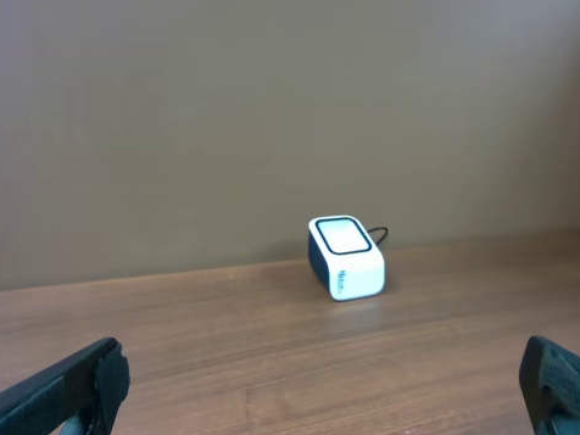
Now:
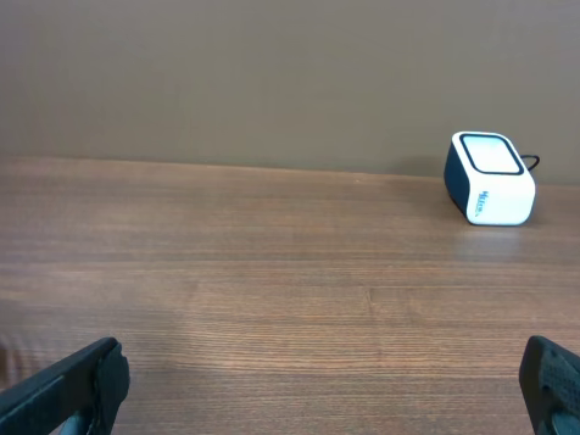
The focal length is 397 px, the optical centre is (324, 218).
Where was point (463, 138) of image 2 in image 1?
[318, 224]
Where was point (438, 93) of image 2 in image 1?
[292, 185]
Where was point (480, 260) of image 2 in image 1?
[346, 336]
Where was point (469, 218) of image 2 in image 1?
[334, 296]
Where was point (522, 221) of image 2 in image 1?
[378, 290]
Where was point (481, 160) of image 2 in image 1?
[336, 242]
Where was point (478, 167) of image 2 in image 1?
[333, 250]
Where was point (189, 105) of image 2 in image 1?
[42, 226]
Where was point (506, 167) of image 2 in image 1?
[357, 245]
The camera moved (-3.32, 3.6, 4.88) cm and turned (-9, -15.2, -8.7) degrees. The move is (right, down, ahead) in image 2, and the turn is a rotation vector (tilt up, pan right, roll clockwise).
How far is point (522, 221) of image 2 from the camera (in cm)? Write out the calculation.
Match in image 1: (378, 290)
Lens distortion: small
Without the rotation = (378, 290) rotated by (9, 15.2, 8.7) degrees = (482, 246)
Disparity in x = 482 - 522 = -40 px
Pixels from centre = 482 - 324 = 158 px
Depth = (focal length × move right - pixels from centre × move ahead) / disparity = (397 × (-3.32) - 158 × 4.88) / (-40) = (-1318.04 - 771.04) / (-40) = -2089.08 / (-40) = 52.2 cm
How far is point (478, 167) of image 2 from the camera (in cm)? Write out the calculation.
Match in image 1: (333, 250)
Lens distortion: small
Without the rotation = (333, 250) rotated by (9, 15.2, 8.7) degrees = (441, 197)
Disparity in x = 441 - 478 = -37 px
Pixels from centre = 441 - 324 = 117 px
Depth = (focal length × move right - pixels from centre × move ahead) / disparity = (397 × (-3.32) - 117 × 4.88) / (-37) = (-1318.04 - 570.96) / (-37) = -1889 / (-37) = 51.1 cm
